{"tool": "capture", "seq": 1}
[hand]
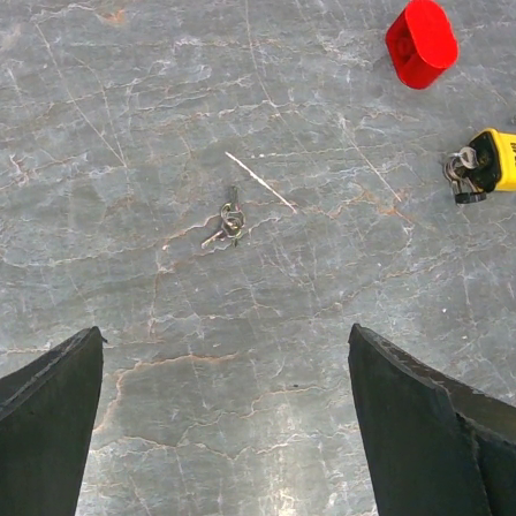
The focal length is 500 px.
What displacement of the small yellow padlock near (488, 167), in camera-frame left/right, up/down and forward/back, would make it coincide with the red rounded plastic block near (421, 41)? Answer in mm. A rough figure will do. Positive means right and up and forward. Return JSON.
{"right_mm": -55, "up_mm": 100, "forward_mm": -3}
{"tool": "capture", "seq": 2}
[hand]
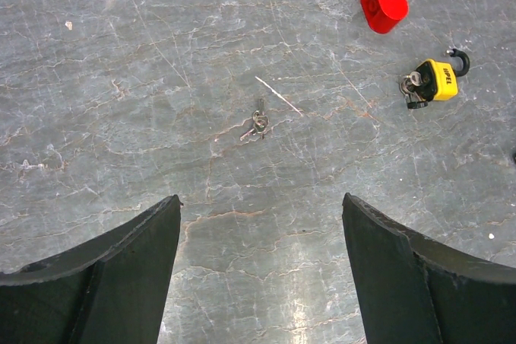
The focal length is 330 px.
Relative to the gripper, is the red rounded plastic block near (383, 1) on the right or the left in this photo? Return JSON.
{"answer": "right"}
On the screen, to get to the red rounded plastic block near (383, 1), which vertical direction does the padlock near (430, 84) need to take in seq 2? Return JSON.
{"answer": "up"}
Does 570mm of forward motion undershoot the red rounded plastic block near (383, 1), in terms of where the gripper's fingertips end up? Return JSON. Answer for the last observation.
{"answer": false}
